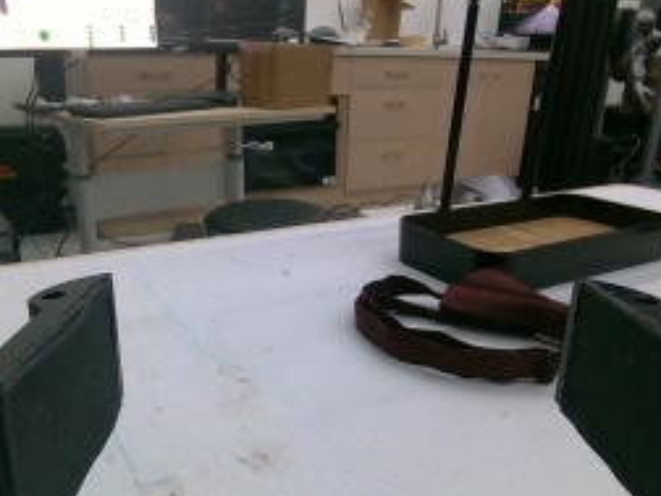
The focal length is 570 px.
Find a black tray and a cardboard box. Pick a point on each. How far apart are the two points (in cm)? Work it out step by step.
Black tray: at (633, 245), depth ≈ 39.7 cm
Cardboard box: at (284, 69), depth ≈ 161.9 cm
Difference across the image ≈ 62.5 cm
Depth difference = 161.9 - 39.7 = 122.2 cm
Straight-line distance = √(difference across the image² + depth difference²) = √(62.5² + 122.2²) = 137.3 cm
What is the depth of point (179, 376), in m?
0.263
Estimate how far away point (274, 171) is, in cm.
291.6
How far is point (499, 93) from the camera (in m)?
3.077
